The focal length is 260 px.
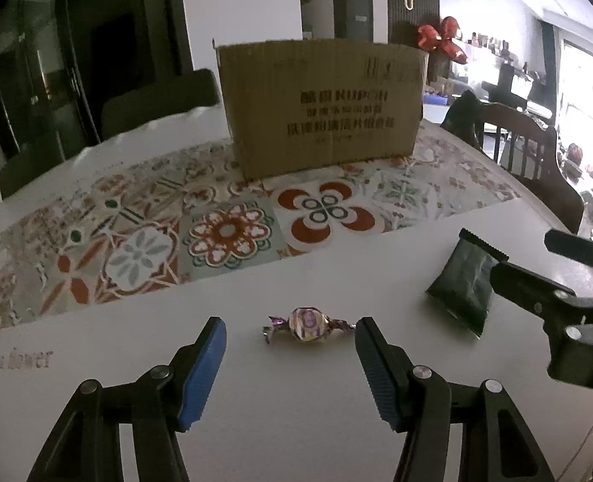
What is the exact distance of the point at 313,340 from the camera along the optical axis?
14.8cm

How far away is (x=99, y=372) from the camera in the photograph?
0.416ft

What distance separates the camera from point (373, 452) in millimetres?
97

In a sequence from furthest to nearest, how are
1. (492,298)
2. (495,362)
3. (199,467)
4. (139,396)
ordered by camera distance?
1. (492,298)
2. (495,362)
3. (199,467)
4. (139,396)

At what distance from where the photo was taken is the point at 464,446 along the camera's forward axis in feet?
0.156

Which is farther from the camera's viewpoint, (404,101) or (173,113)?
(173,113)

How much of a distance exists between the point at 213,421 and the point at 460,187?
333mm

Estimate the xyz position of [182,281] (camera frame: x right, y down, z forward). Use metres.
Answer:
(-0.088, 0.030, 0.185)

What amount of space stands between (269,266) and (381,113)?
214mm

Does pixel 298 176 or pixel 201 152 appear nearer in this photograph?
pixel 298 176

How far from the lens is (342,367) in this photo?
0.135 metres

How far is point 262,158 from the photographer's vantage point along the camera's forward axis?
0.865 ft

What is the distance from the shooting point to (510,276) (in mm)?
97

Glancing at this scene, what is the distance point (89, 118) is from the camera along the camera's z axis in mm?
1048

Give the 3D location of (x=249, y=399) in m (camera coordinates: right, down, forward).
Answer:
(-0.026, 0.087, 0.123)

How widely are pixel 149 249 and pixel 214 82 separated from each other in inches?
23.54

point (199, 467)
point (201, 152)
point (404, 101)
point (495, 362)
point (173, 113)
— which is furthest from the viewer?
point (173, 113)

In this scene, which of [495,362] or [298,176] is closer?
[495,362]

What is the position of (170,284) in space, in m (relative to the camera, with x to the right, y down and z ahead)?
(-0.097, 0.033, 0.183)

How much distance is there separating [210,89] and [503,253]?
73.0cm

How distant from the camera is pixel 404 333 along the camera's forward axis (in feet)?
0.483

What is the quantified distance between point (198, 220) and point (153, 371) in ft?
0.611

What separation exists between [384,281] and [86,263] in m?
0.281
